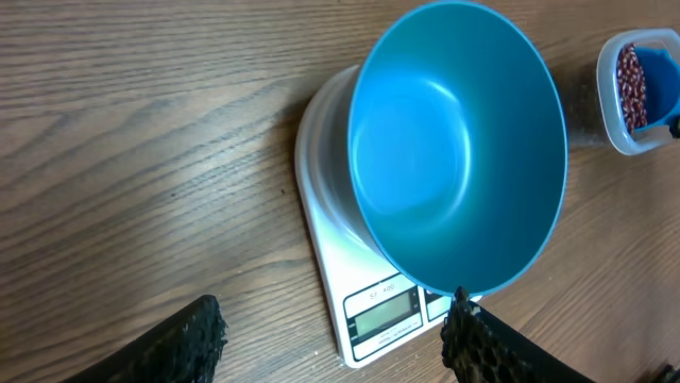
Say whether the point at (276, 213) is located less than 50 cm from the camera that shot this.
yes
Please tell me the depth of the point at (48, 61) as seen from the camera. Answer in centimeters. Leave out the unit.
19.2
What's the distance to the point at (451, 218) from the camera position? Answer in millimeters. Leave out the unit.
262
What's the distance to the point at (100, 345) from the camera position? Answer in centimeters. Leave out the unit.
20.1
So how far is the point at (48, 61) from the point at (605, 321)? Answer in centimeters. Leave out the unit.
60.6
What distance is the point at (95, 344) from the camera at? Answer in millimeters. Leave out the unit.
199
